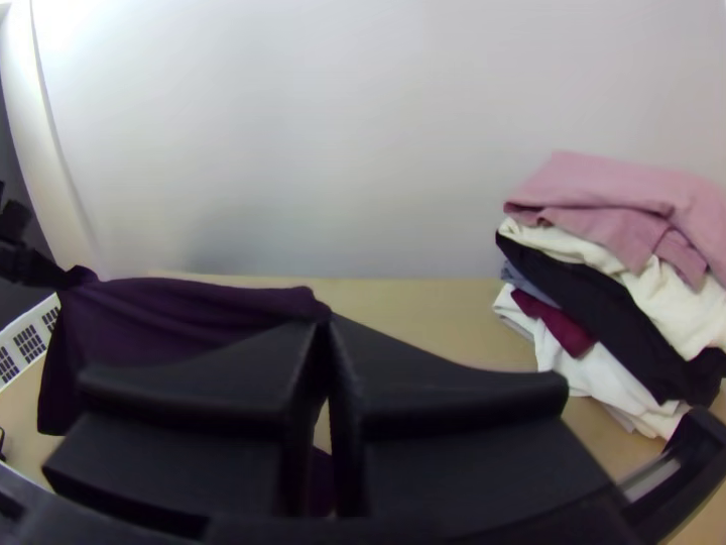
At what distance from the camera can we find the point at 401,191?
614 mm

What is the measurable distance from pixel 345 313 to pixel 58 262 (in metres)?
1.487

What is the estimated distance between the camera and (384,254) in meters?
0.692

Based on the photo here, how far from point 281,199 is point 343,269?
19.7 centimetres

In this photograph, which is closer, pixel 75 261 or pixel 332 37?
pixel 332 37

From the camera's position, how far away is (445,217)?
2.030 ft

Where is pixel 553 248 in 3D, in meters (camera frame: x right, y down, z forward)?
(0.192, -0.018, 0.312)

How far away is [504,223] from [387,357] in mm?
367

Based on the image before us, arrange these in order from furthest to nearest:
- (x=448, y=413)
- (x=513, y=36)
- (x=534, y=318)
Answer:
(x=513, y=36)
(x=534, y=318)
(x=448, y=413)

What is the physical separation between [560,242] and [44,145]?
147.3cm

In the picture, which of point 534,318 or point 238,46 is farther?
point 238,46

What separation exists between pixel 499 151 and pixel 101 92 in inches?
38.48

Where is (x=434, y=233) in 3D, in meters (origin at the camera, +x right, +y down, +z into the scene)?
(0.134, -0.071, 0.640)

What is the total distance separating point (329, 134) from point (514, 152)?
0.332 meters

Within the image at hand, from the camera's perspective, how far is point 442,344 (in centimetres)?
45.3

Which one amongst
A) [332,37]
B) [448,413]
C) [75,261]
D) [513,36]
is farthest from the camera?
[75,261]

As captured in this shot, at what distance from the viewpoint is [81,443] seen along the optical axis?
0.030 meters

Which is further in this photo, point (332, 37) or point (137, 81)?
point (137, 81)

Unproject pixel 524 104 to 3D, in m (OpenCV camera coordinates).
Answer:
(0.272, -0.262, 0.473)

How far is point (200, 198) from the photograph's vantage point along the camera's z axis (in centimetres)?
74.2

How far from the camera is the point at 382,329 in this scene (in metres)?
0.506

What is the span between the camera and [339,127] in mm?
579

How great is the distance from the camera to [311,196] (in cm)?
66.8
